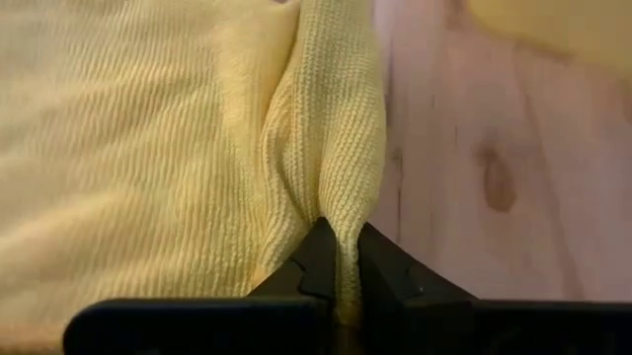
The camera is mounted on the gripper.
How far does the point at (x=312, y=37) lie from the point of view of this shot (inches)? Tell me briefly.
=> The z-distance from the camera to the point at (x=312, y=37) is 4.7 in.
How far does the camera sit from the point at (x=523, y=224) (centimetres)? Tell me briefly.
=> The point at (x=523, y=224) lies at roughly 12.8 cm from the camera.
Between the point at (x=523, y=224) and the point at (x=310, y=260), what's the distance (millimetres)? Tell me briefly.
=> The straight-line distance between the point at (x=523, y=224) and the point at (x=310, y=260) is 101 mm.
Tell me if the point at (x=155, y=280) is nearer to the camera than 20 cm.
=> Yes
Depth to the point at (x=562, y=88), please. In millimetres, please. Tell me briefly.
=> The z-distance from the camera to the point at (x=562, y=88) is 169 mm.
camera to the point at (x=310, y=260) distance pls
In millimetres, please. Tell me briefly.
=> From where the picture was taken, the point at (x=310, y=260) is about 74 mm away.
